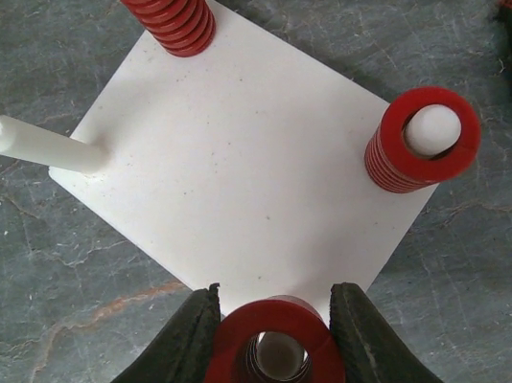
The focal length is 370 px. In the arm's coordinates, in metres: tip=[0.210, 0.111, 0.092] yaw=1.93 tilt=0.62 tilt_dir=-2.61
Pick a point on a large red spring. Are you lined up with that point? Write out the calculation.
Large red spring: at (167, 2)
Spot straight below the gripper: (267, 306)
Offset right in the image ≈ -0.041 m
Offset up in the image ≈ 0.104 m
Image right, in the arm's axes = (cos(yaw), sin(yaw)) = (cos(1.93), sin(1.93)) = (-0.352, 0.936)
Image up, in the arm's axes = (-sin(yaw), cos(yaw)) = (-0.936, -0.352)
Move = offset right · image right + offset up · image up = -0.041 · (-0.352, 0.936) + 0.104 · (-0.936, -0.352) = (-0.083, -0.075) m
Target = tip + move = (0.210, 0.111) + (-0.083, -0.075) = (0.127, 0.036) m
Length of the move = √((-0.083)² + (-0.075)²) = 0.112 m
Lined up (within 0.02 m)? 0.112 ≥ 0.02, so no
